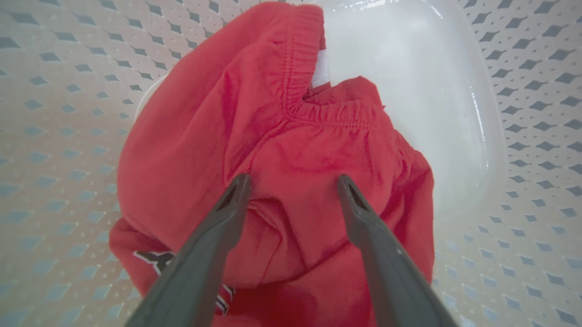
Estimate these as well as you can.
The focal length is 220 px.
Which is farther away in this picture, the surface at (x=100, y=91) or the surface at (x=61, y=81)?
The surface at (x=100, y=91)

Which is farther away in this picture, the surface at (x=510, y=63) or the surface at (x=232, y=12)?
The surface at (x=232, y=12)

Which is farther away in this picture, the surface at (x=87, y=289) or the surface at (x=406, y=34)?
The surface at (x=406, y=34)

Please report the distance between the lens and the surface at (x=124, y=299). (Unit: m)
0.128 m

Between the surface at (x=61, y=81) and the surface at (x=406, y=34), how far is it in m?
0.228 m

